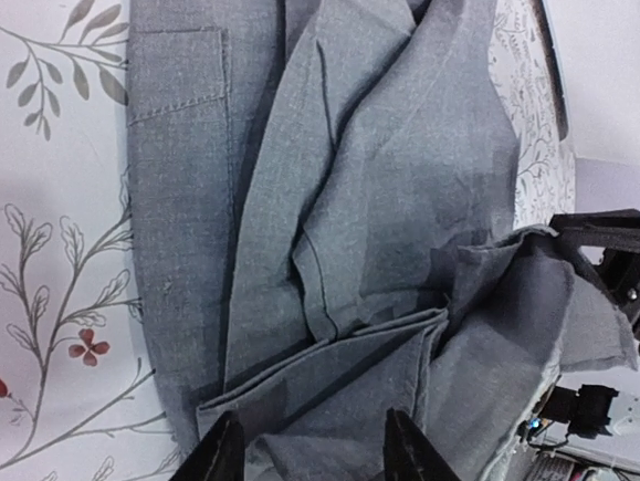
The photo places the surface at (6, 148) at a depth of 8 cm.
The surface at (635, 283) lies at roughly 18 cm from the camera.
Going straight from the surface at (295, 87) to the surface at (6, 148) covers 9 cm.
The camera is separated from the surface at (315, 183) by 14 cm.
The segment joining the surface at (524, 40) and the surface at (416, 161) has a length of 34 cm.
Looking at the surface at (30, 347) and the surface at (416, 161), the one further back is the surface at (416, 161).
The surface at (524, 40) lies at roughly 36 cm from the camera.
